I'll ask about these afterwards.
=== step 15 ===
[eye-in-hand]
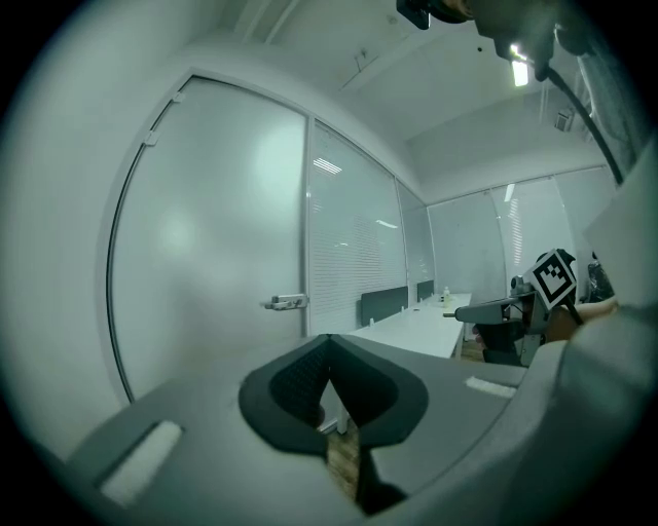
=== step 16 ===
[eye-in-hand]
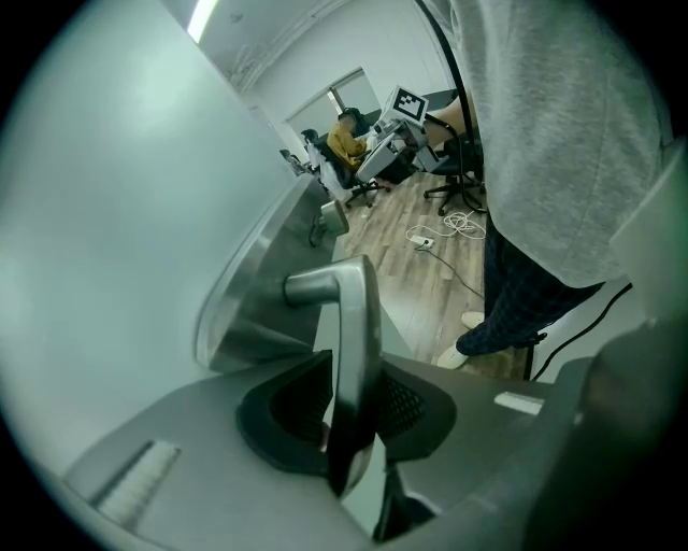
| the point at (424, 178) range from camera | 174.2 centimetres |
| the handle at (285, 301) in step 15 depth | 68.0 centimetres |
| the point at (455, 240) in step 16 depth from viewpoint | 109.4 centimetres |
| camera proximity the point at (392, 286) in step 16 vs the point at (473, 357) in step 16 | the point at (473, 357) in step 16 |
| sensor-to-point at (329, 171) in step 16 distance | 173.7 centimetres |
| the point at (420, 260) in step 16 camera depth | 115.6 centimetres |
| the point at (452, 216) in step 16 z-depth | 121.8 centimetres |
